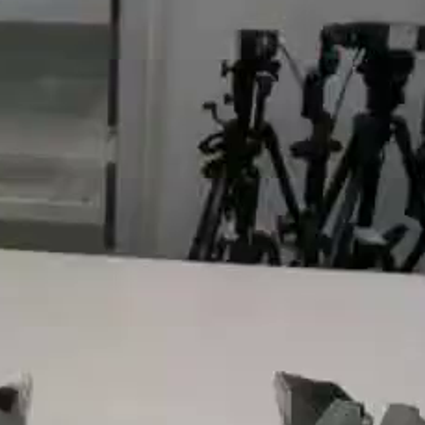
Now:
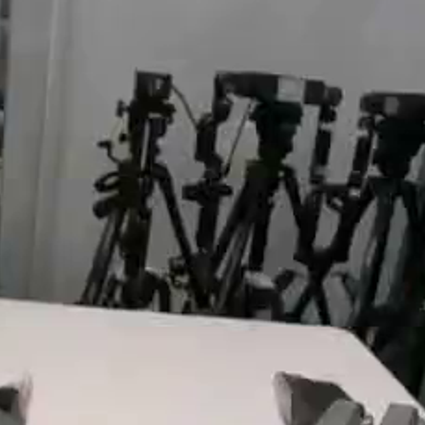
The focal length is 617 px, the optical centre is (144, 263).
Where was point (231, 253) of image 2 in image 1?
[339, 210]
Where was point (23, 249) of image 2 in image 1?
[130, 214]
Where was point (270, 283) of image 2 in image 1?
[379, 238]
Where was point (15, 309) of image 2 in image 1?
[147, 266]
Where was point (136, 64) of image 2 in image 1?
[238, 25]
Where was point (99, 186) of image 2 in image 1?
[203, 148]
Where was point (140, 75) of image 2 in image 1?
[244, 33]
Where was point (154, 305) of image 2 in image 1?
[263, 263]
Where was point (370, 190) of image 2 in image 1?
out of view
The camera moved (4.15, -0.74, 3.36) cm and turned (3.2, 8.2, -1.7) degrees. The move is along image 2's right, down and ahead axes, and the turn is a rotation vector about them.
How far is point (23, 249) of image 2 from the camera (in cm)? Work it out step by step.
Match in image 1: (130, 214)
Lens distortion: small
Corrected for the turn = (130, 214) rotated by (-3.2, -8.2, 1.7) degrees = (42, 246)
Shift in x = 42 - 23 = 19 px
Pixels from centre = 42 - 144 = -102 px
Depth = (focal length * move right - pixels from centre * move ahead) / shift = (617 * 4.15 - (-102) * 3.36) / 19 = (2560.55 - (-342.72)) / 19 = 2903.27 / 19 = 152.8 cm
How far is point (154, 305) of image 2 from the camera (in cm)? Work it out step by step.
Match in image 1: (263, 263)
Lens distortion: small
Corrected for the turn = (263, 263) rotated by (-3.2, -8.2, 1.7) degrees = (173, 299)
Shift in x = 173 - 154 = 19 px
Pixels from centre = 173 - 144 = 29 px
Depth = (focal length * move right - pixels from centre * move ahead) / shift = (617 * 4.15 - 29 * 3.36) / 19 = (2560.55 - 97.44) / 19 = 2463.11 / 19 = 129.6 cm
